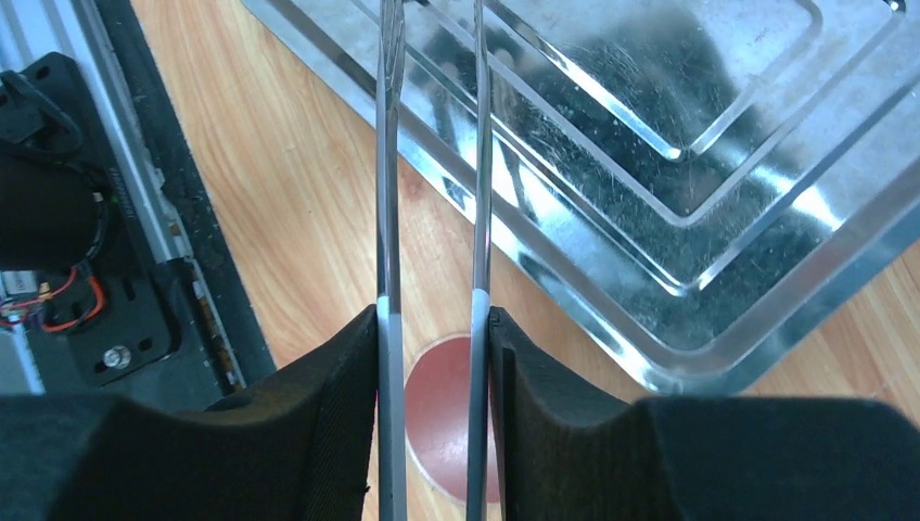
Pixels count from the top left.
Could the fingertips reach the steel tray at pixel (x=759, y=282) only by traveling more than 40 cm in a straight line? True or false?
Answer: False.
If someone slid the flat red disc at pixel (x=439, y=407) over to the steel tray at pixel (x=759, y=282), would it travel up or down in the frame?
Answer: Up.
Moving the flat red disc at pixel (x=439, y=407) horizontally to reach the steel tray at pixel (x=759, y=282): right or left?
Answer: Right.
